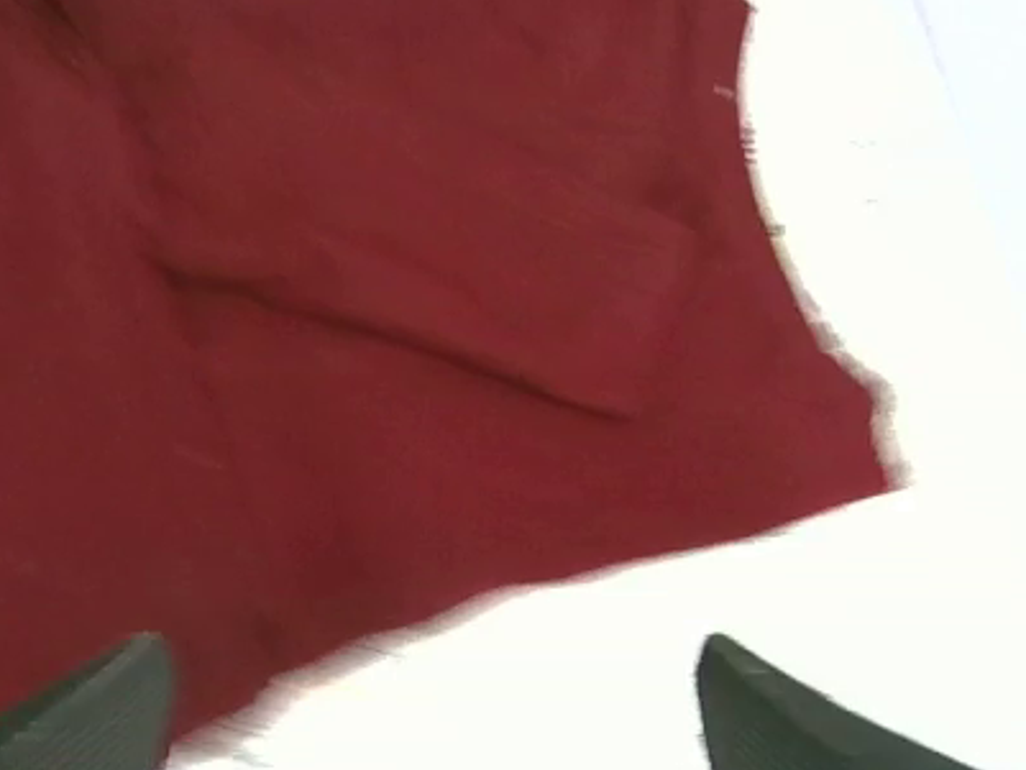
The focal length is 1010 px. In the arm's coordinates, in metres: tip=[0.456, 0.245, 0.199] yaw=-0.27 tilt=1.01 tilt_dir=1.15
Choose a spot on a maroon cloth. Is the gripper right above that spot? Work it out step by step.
Maroon cloth: at (259, 310)
Going straight down, the gripper lands at: (306, 652)
Offset right in the image ≈ -0.018 m
Offset up in the image ≈ 0.109 m
Image right, in the arm's axes = (cos(yaw), sin(yaw)) = (cos(-0.27), sin(-0.27)) = (0.964, -0.267)
Image up, in the arm's axes = (-sin(yaw), cos(yaw)) = (0.267, 0.964)
Move = offset right × image right + offset up × image up = -0.018 × (0.964, -0.267) + 0.109 × (0.267, 0.964) = (0.012, 0.110) m
Goal = tip + move = (0.456, 0.245) + (0.012, 0.110) = (0.468, 0.355) m
Distance to move = √(0.012² + 0.110²) = 0.111 m
Lined up (within 0.02 m)? 0.111 ≥ 0.02, so no
